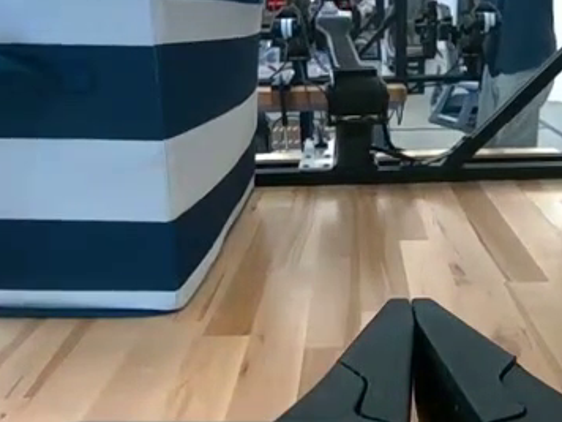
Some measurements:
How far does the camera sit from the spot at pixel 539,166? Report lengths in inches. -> 28.0
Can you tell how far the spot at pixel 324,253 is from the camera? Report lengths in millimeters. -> 540
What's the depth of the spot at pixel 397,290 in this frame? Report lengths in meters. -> 0.453
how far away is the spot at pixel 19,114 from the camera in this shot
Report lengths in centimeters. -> 39.5
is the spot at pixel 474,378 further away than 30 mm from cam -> yep
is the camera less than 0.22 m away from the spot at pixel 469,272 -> nope
